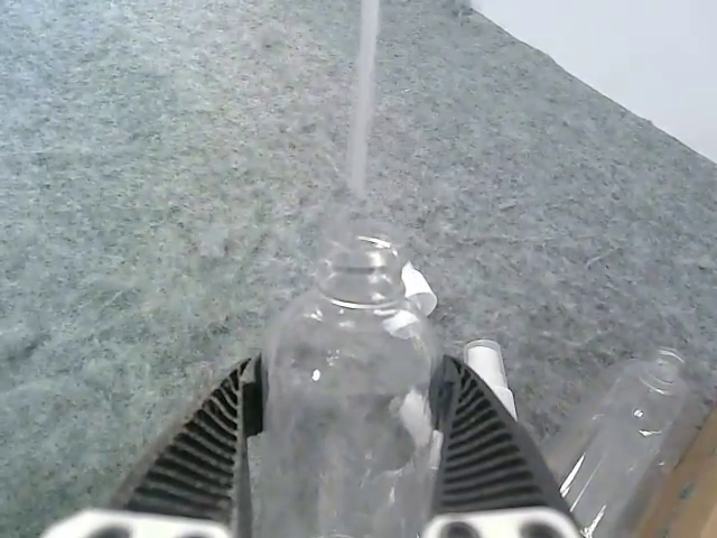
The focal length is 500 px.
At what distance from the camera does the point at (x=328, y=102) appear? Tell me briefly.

Approximately 0.395 meters.

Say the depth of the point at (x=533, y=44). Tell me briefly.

0.521 meters.

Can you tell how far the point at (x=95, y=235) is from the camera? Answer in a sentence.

I'd estimate 0.279 meters.

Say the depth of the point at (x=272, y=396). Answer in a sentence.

It's 0.135 meters away.

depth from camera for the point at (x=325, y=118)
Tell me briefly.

Around 0.382 meters.

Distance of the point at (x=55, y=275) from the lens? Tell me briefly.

Roughly 0.260 meters from the viewpoint.

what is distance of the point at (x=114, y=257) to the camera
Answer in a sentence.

The camera is 0.274 meters from the point at (x=114, y=257).

